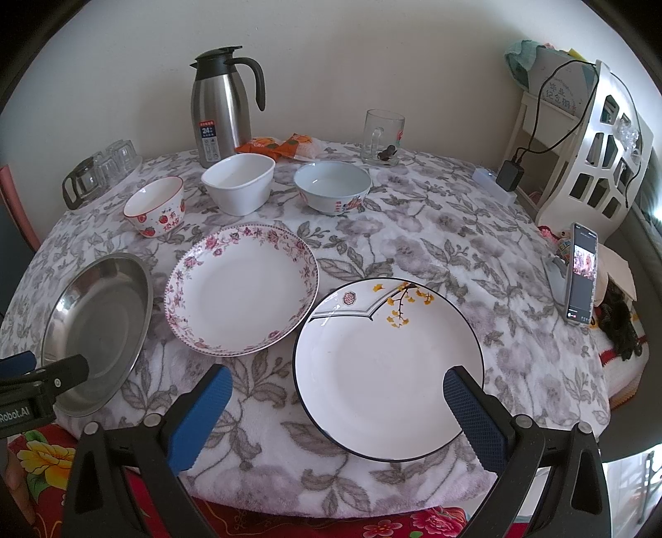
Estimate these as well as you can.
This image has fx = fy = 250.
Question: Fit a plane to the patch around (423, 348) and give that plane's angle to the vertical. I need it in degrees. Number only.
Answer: 86

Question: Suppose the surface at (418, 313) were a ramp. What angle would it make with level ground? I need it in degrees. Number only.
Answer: 31

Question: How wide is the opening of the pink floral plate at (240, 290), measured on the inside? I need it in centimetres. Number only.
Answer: 16.9

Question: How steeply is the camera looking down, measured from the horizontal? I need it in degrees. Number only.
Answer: 49

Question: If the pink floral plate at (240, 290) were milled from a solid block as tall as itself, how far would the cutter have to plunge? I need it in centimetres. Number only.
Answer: 2.3

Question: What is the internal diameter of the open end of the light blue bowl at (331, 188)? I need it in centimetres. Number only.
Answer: 10.8

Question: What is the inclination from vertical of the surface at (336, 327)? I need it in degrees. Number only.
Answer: 61

